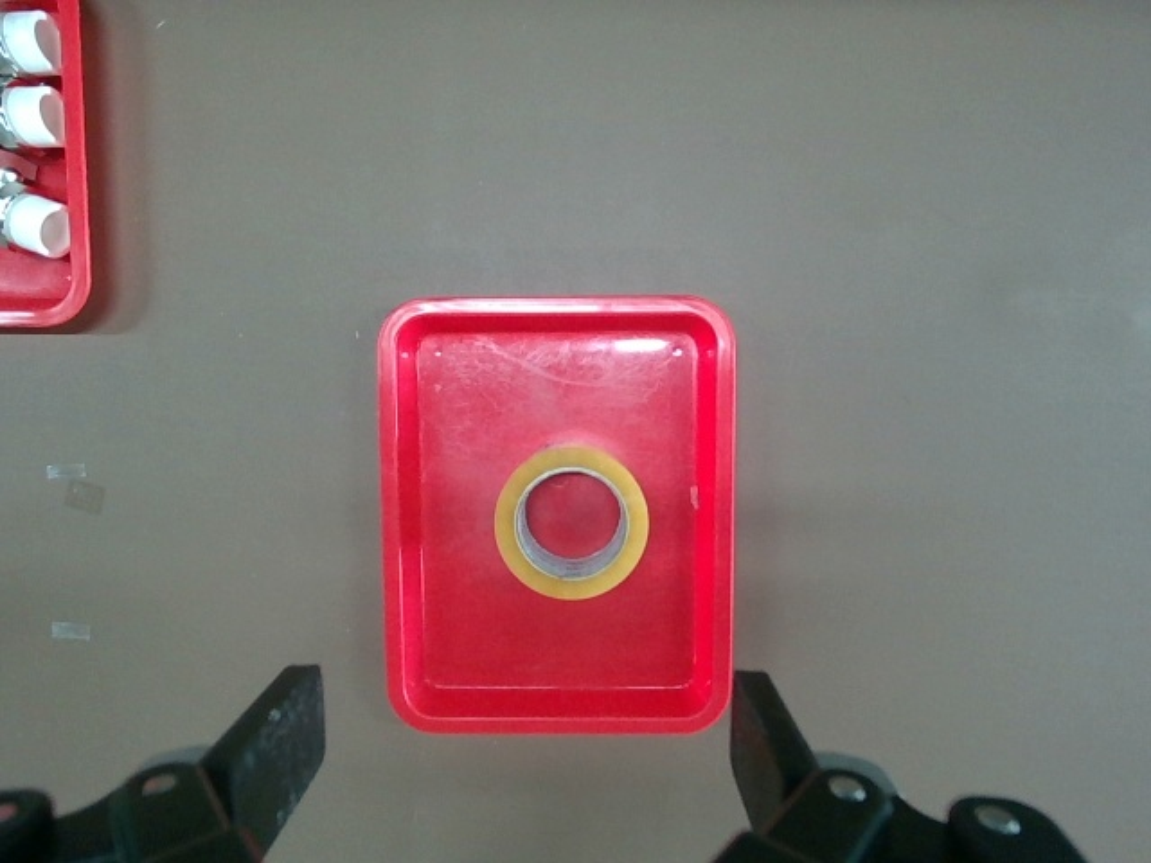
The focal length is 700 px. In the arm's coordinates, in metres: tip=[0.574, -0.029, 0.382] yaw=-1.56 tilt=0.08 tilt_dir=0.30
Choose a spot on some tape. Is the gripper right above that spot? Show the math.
Tape: at (558, 576)
Where the gripper would land: (573, 490)
Error right in the picture ≈ -0.012 m
Error up in the picture ≈ -0.057 m
Picture right, in the arm's axes = (cos(yaw), sin(yaw)) = (cos(-1.56), sin(-1.56)) = (0.011, -1.000)
Picture up, in the arm's axes = (-sin(yaw), cos(yaw)) = (1.000, 0.011)
Move = error right × picture right + error up × picture up = -0.012 × (0.011, -1.000) + (-0.057) × (1.000, 0.011) = (-0.057, 0.011) m
Target = tip + move = (0.574, -0.029) + (-0.057, 0.011) = (0.517, -0.018) m
Length of the move = √((-0.057)² + 0.011²) = 0.058 m
Lined up (within 0.02 m)? 0.058 ≥ 0.02, so no
